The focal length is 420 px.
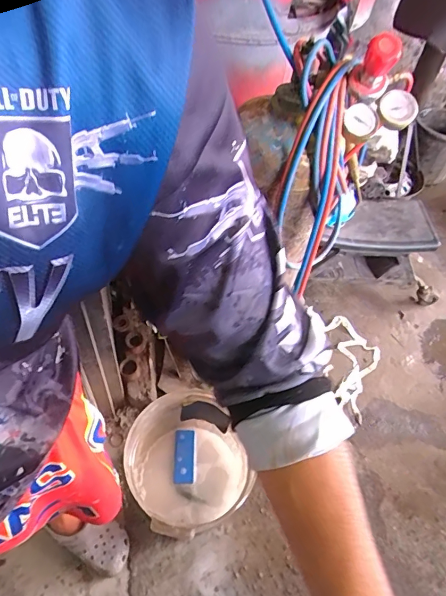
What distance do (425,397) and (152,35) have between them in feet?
5.417

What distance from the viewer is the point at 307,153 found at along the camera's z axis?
0.822 meters

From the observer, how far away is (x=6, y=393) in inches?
13.20

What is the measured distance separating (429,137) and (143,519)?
81.30 inches

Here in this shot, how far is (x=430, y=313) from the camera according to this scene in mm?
1774

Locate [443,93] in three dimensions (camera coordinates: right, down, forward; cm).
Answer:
(114.6, -106.0, 220.4)

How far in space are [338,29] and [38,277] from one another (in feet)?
4.994

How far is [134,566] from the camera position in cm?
111.7

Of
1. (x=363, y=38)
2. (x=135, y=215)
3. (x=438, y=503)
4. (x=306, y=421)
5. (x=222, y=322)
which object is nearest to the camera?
(x=135, y=215)

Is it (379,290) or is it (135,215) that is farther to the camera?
(379,290)

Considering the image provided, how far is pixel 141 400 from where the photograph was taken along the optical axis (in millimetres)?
1316

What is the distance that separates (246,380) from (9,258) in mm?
186

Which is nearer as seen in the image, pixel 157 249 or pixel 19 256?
pixel 19 256

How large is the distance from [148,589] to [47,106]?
48.89 inches

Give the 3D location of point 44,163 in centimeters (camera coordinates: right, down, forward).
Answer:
(-7.5, -5.6, 17.9)

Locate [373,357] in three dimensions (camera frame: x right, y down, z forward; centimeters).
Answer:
(57.5, 22.8, 161.7)

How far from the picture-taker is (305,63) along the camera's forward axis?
76.1 centimetres

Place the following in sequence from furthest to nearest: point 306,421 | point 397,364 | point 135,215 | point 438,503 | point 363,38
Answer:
point 363,38, point 397,364, point 438,503, point 306,421, point 135,215

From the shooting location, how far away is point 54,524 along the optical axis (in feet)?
3.529

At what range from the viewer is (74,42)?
0.163 m

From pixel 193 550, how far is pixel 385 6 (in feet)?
7.133

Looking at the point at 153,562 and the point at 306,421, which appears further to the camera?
the point at 153,562

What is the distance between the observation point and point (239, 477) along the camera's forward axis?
3.862 feet
